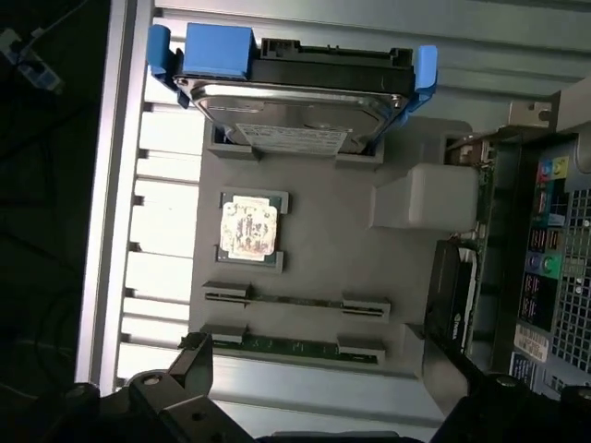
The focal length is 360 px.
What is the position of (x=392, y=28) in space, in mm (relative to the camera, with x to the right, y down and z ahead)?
(82, -164, 299)

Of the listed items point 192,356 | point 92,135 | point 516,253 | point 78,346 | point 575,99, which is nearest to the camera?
point 192,356

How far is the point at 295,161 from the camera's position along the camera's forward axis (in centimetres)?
29.0

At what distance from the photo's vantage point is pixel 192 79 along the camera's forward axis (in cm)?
14.7

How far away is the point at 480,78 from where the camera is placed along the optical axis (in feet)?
0.974

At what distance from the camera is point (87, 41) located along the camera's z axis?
1154 mm

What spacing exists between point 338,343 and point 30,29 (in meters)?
1.447

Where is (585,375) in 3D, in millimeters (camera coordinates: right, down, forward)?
(171, 88, 211)

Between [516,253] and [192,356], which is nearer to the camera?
[192,356]

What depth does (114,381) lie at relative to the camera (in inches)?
12.36

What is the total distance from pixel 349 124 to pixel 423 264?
15.8cm

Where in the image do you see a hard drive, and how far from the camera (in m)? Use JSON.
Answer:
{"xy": [293, 102], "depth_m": 0.154}

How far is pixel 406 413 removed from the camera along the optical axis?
11.99 inches

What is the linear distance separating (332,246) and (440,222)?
0.461ft

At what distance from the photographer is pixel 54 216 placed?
3.818 feet

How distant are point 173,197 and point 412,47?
0.236 meters

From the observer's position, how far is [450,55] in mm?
297

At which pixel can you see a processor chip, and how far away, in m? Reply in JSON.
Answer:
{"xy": [248, 228], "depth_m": 0.280}

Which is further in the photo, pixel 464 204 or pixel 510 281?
pixel 510 281
